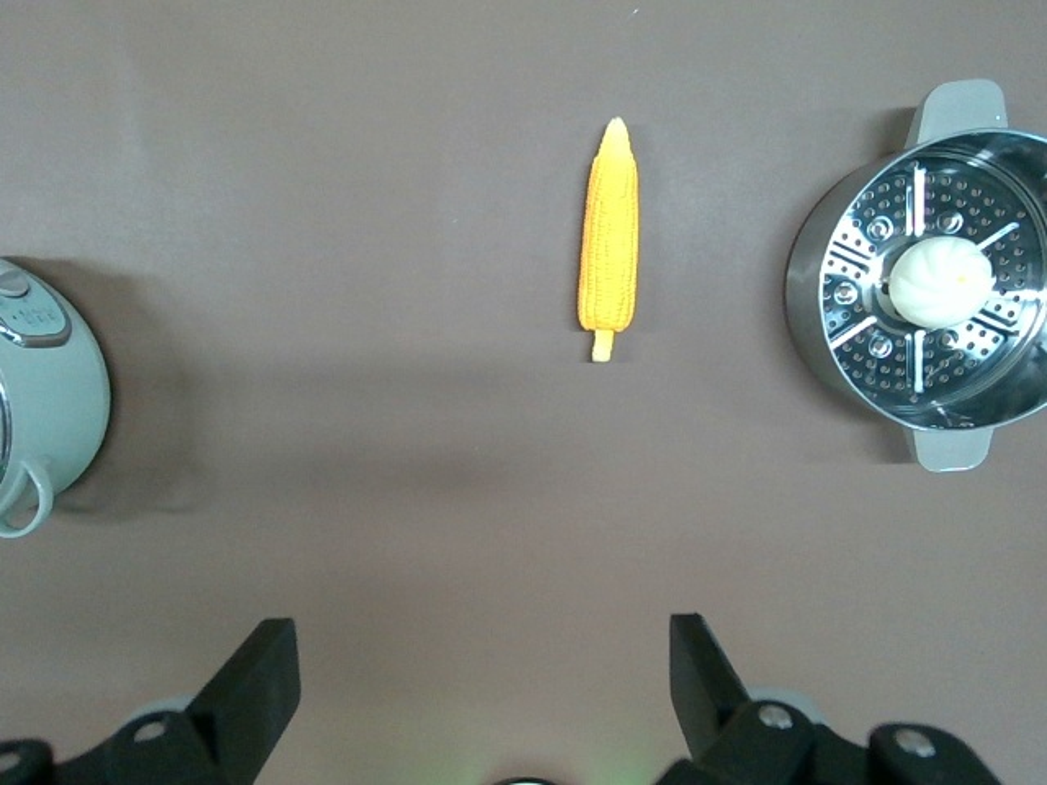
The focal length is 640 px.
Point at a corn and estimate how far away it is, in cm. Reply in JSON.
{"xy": [612, 200], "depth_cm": 53.6}
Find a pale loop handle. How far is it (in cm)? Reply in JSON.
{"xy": [35, 466], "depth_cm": 51.2}
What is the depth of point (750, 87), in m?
0.543
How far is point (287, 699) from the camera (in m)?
0.144
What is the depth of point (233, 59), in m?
0.558
